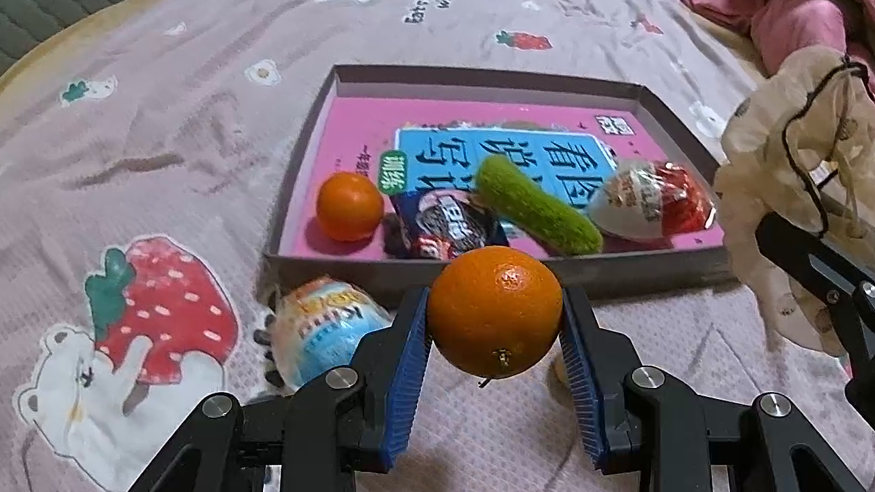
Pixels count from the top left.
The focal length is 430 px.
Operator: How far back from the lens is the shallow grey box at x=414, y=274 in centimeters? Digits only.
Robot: 19.4
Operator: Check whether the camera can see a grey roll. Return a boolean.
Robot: False
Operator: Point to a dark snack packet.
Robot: x=446, y=230
